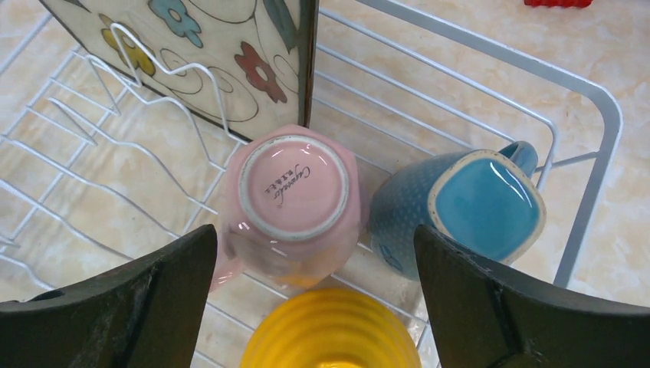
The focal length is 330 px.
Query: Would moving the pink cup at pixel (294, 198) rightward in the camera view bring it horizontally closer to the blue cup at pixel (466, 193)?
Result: Yes.
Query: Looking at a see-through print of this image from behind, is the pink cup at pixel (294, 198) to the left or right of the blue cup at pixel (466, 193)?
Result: Right.
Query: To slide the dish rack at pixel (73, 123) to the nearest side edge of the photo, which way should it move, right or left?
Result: Left.
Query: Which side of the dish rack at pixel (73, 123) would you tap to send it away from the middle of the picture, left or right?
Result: Right.
